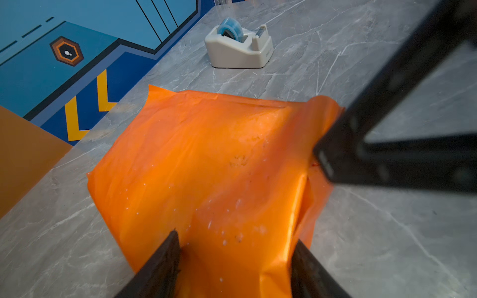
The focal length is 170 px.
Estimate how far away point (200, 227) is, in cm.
9.3
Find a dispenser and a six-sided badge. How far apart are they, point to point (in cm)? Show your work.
Dispenser: pixel (240, 51), depth: about 28.2 cm
Six-sided badge: pixel (67, 51), depth: about 32.4 cm
Difference in the image plane: about 33.4 cm
Depth difference = 32.4 - 28.2 = 4.2 cm
Straight-line distance = sqrt(difference in the image plane^2 + depth difference^2) = sqrt(33.4^2 + 4.2^2) = 33.7 cm
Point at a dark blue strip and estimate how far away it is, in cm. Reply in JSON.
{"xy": [87, 111], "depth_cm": 37.1}
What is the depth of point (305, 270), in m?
0.070
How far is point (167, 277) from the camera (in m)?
0.064
